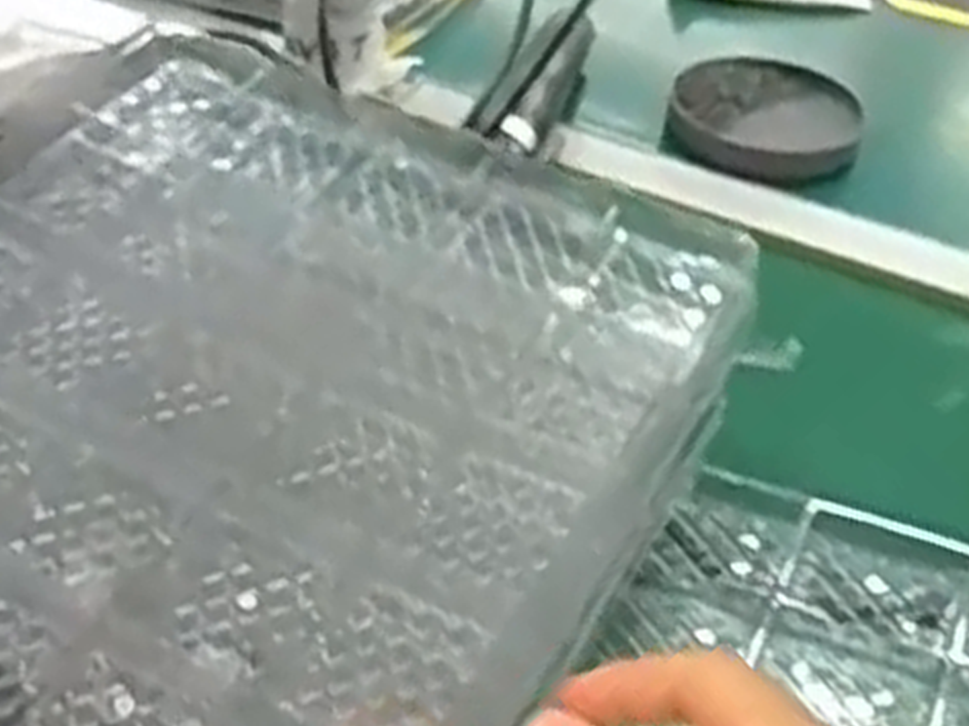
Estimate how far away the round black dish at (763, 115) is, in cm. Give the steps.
Edge pixels: (667, 97), (861, 147)
Real size ~ 11.9 cm
Size in pixels = sqrt((861 - 667)**2 + (147 - 97)**2) = 200 px
Focal length ~ 1550 px
Distance = focal length * real size / size in pixels = 1550 * 11.9 / 200 = 92.2 cm
